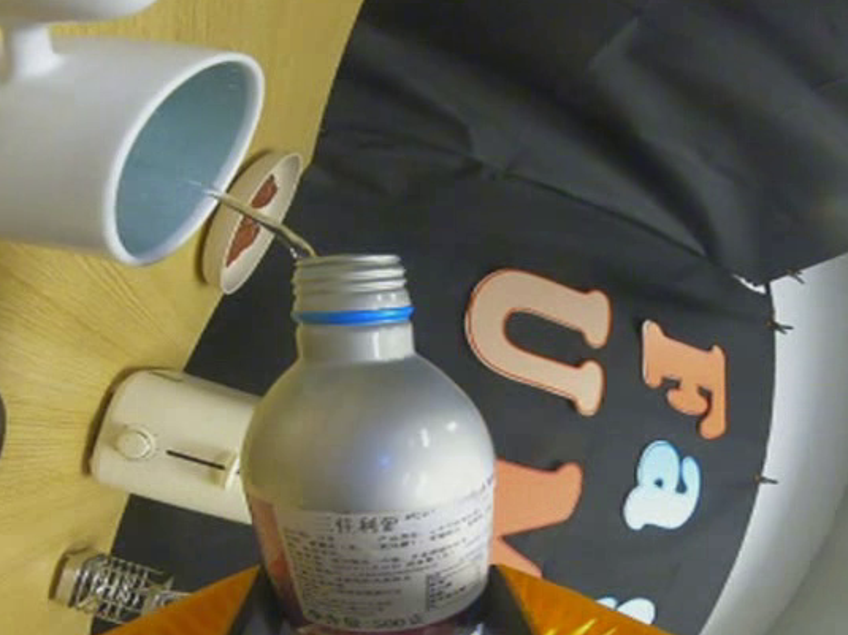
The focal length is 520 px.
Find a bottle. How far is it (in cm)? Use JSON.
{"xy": [371, 447], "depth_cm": 10.3}
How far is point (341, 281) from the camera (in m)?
0.108
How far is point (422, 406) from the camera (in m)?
0.110
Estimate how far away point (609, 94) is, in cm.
57.4
